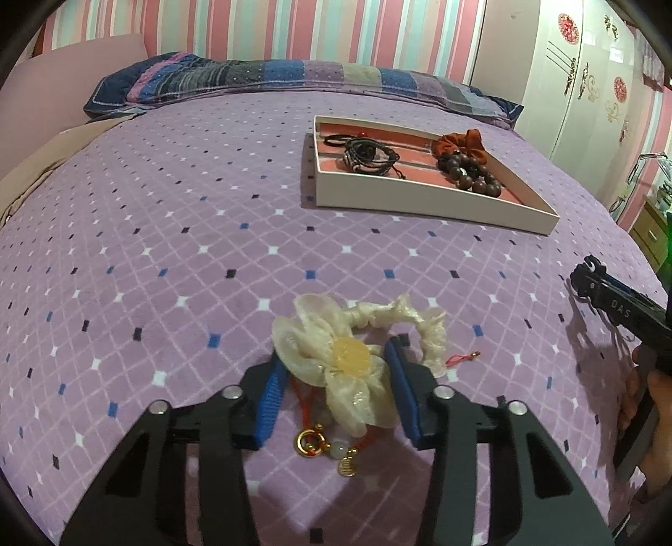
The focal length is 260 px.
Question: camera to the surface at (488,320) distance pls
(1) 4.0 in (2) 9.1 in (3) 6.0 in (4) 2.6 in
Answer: 3

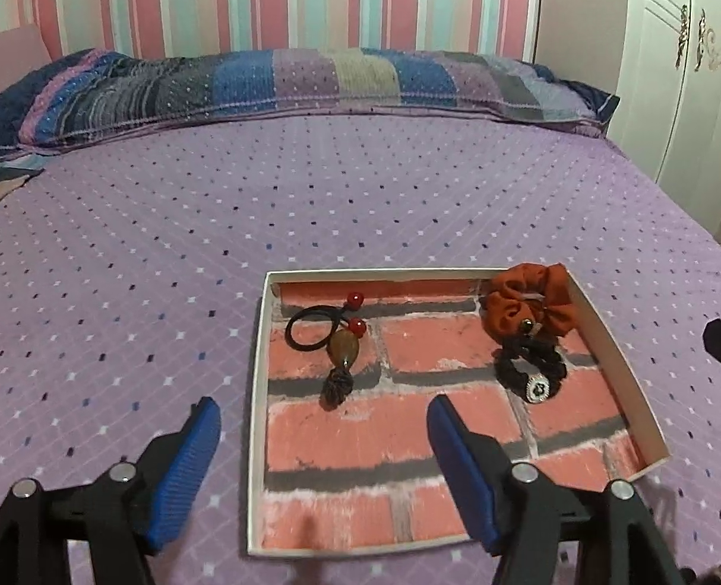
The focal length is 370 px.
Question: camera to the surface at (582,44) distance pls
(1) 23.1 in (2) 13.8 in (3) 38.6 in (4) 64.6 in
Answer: 3

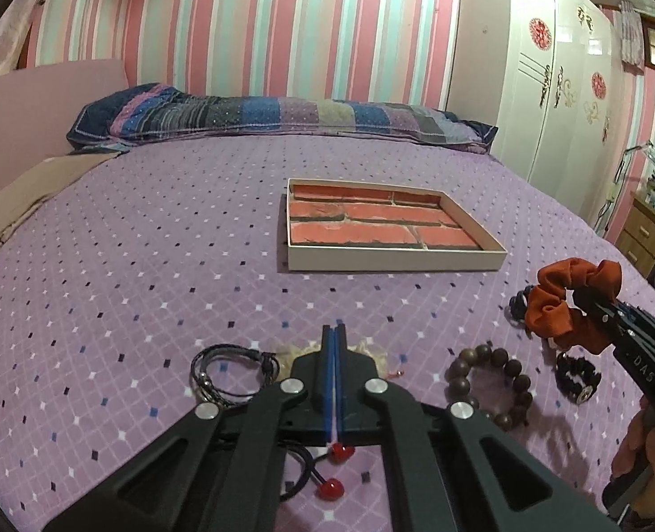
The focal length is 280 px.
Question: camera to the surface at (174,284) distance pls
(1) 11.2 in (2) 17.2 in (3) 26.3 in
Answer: 1

